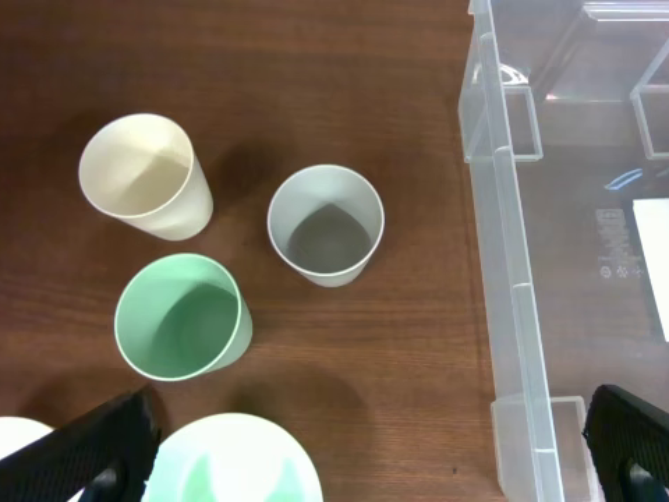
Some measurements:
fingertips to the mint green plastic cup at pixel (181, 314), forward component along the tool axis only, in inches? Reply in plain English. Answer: The approach depth from the fingertips to the mint green plastic cup at pixel (181, 314) is about 8.5 inches.
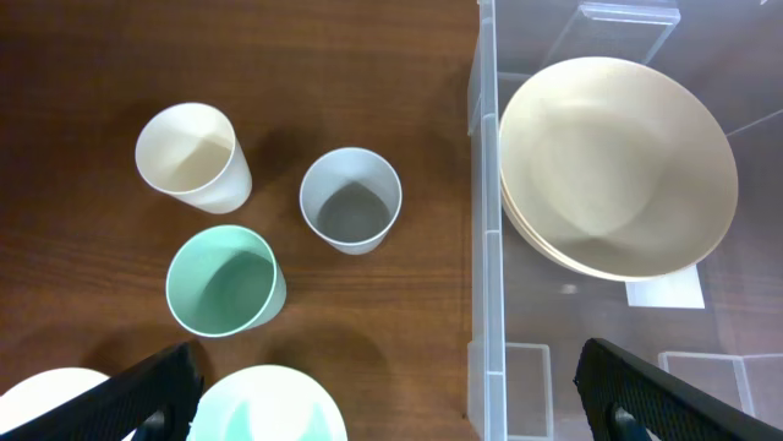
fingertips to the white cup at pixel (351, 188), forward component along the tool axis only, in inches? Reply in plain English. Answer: The approach depth from the fingertips to the white cup at pixel (351, 188) is about 10.6 inches.
